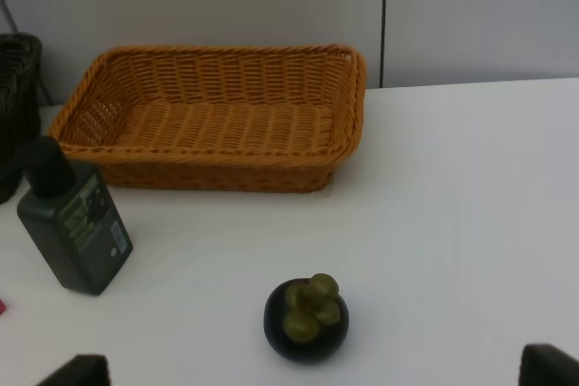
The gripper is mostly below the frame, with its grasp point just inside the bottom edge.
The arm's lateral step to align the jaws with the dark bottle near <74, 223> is 17.0 cm to the left.
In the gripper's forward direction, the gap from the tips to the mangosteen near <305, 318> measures 25.1 cm.
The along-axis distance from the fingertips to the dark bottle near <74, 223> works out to 31.3 cm.
